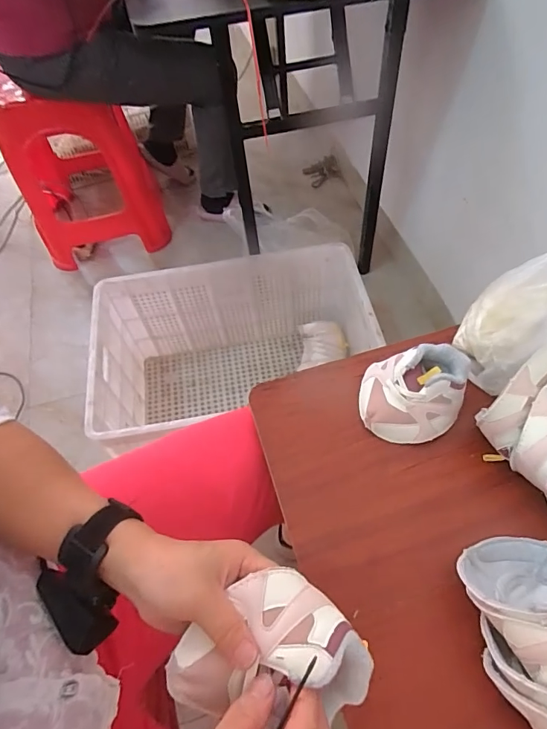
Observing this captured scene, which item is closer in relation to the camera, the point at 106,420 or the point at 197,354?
the point at 106,420

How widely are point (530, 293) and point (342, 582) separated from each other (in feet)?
1.240

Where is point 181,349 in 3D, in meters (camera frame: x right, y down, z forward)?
(-0.252, -0.035, 1.257)

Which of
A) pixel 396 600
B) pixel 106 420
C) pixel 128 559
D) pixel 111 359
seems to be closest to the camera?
pixel 128 559

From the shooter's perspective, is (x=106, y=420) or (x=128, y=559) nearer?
(x=128, y=559)

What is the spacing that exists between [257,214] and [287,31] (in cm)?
56.5

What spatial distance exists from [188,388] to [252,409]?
26.87 inches

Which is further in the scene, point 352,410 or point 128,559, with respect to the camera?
point 352,410

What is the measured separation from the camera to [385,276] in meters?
1.377

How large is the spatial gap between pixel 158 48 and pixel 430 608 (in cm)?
141.3

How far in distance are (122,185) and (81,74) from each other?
29.3 centimetres

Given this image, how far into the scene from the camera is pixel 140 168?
1397 millimetres

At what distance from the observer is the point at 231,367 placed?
1.233 m

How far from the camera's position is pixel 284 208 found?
1684mm

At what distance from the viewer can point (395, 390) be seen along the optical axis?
0.509 m

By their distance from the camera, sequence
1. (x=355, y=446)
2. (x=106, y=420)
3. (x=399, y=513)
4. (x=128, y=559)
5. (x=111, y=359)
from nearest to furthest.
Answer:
(x=128, y=559)
(x=399, y=513)
(x=355, y=446)
(x=106, y=420)
(x=111, y=359)

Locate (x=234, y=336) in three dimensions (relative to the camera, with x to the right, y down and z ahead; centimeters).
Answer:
(-10.2, -7.3, 125.4)

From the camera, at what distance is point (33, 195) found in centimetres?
143.8

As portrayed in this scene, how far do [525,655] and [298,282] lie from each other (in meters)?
0.912

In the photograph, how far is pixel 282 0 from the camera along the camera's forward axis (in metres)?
0.733

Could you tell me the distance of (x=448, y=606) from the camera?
40.5 centimetres

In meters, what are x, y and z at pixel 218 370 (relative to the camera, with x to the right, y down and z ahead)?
(-0.146, 0.023, 1.230)

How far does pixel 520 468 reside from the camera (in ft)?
1.402
